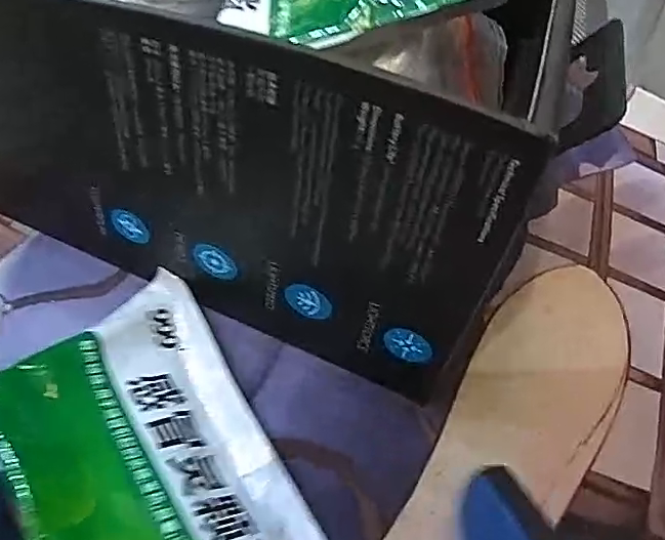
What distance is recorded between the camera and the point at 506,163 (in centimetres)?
7.9

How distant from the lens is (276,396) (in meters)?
0.128

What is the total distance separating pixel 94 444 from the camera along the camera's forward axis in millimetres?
103

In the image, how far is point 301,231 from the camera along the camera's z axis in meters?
0.106

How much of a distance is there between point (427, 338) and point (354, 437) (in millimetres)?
28

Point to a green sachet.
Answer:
[143, 490]

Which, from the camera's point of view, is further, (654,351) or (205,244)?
(654,351)

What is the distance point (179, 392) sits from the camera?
117mm

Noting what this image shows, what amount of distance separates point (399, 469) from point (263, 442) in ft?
0.093

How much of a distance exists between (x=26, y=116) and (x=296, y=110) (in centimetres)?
6.0

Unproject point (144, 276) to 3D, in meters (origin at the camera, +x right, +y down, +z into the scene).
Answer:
(-0.043, 0.001, 0.140)

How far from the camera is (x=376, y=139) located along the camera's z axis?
0.277 ft

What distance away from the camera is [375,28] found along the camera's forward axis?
107mm

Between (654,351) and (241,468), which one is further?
(654,351)

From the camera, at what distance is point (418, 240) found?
0.096 meters

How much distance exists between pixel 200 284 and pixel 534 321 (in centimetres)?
8.1

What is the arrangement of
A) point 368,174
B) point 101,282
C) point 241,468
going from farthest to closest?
point 101,282 → point 241,468 → point 368,174

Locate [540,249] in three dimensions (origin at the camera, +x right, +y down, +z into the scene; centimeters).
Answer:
(5.7, -0.6, 16.7)

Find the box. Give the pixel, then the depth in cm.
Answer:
[257, 182], 10.1 cm
